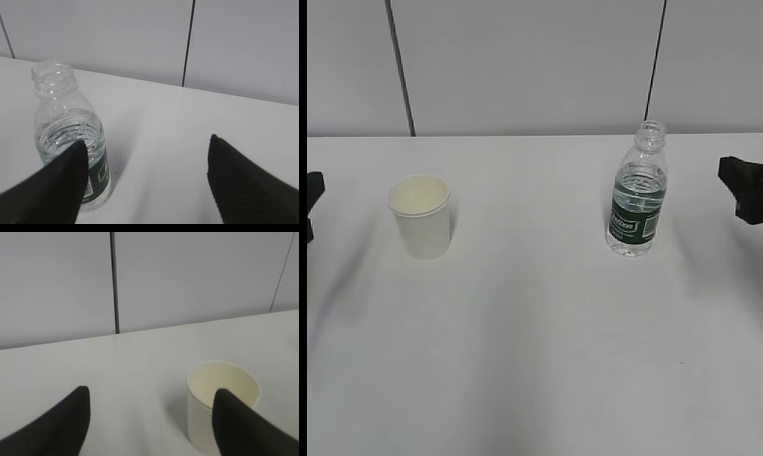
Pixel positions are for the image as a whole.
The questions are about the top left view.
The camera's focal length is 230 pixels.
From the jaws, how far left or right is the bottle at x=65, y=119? Left 71 millimetres
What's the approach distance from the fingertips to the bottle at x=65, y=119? 79 millimetres
